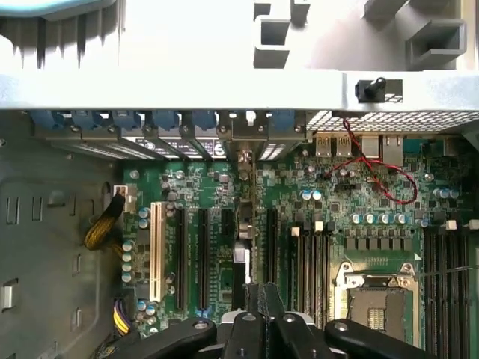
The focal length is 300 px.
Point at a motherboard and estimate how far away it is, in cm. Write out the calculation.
Location: (356, 254)
Edge pixels: (123, 246), (469, 248)
Span in pixels = √((469 - 123)² + (248 - 246)²) = 346 px
True span ≈ 31.2 cm
Depth = focal length · true span / span in pixels = 300 · 31.2 / 346 = 27.1 cm
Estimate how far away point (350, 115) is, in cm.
13.6
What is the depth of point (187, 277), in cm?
26.7
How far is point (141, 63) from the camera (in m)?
0.289
